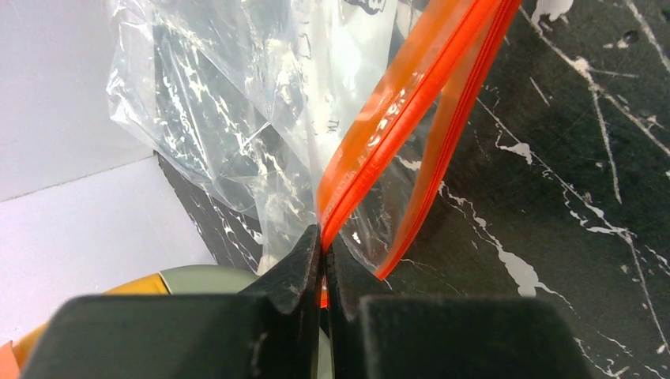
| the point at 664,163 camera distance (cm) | 9.1 |
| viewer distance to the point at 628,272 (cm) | 10.6 |
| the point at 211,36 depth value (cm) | 25.5 |
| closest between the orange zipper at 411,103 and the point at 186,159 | orange zipper at 411,103 |
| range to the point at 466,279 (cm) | 15.6 |
